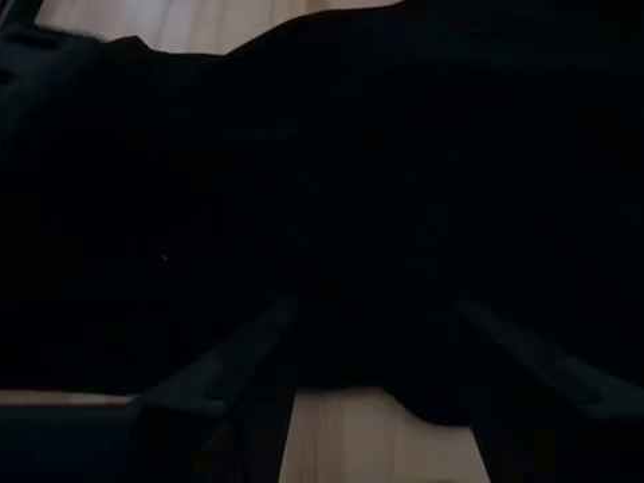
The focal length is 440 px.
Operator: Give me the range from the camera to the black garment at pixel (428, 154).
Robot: It's 23.6 centimetres away.
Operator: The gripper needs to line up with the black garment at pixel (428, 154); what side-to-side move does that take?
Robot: Estimate: 3.5 centimetres to the right.
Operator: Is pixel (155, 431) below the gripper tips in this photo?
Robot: Yes.
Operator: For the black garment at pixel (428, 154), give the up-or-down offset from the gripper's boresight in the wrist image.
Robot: It's 2.1 centimetres up.
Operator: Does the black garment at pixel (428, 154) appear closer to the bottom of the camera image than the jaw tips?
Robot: No.
